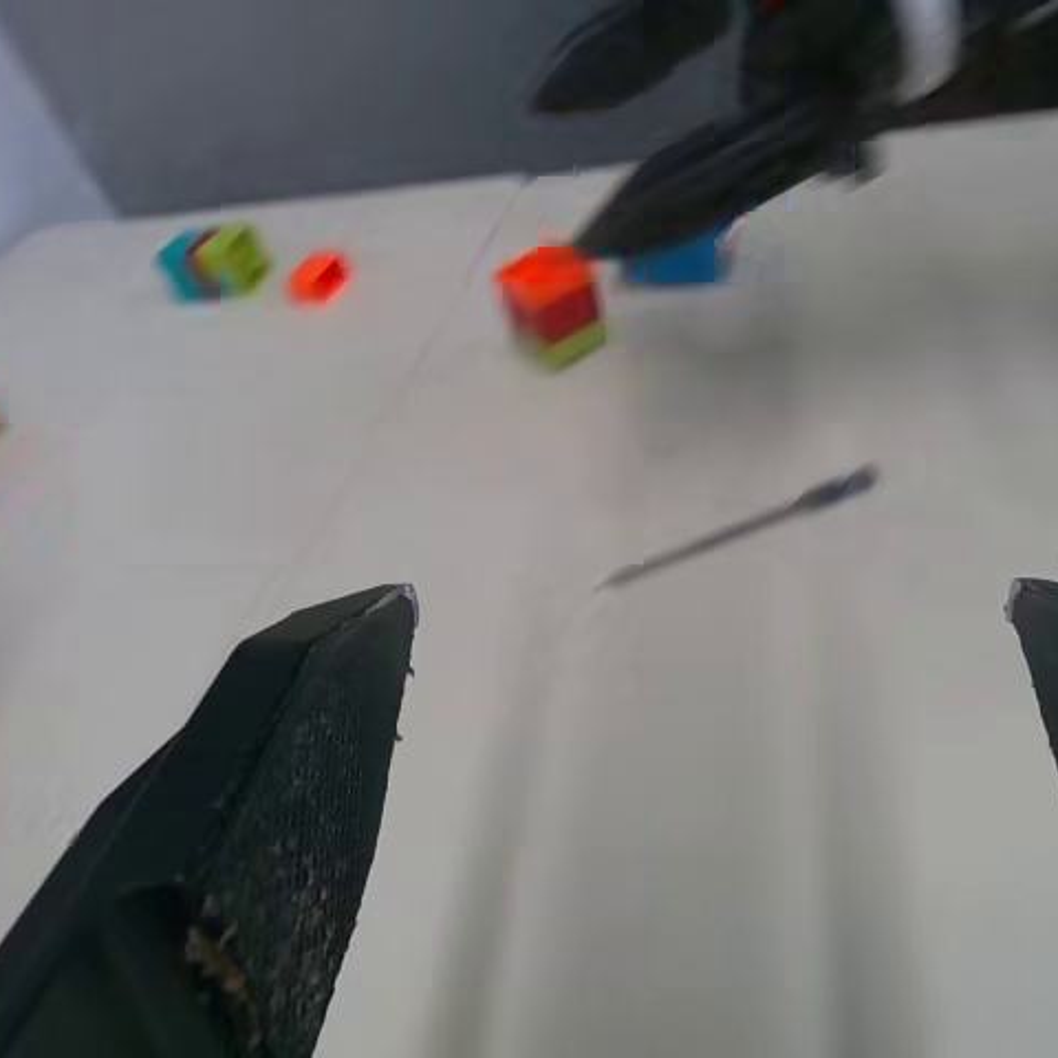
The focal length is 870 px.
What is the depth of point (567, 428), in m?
0.34
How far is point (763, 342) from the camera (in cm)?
35.5
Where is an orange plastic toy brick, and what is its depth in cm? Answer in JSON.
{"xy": [322, 274], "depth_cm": 47.5}
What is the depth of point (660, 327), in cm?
38.0
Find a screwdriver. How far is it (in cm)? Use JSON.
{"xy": [836, 490], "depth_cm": 28.6}
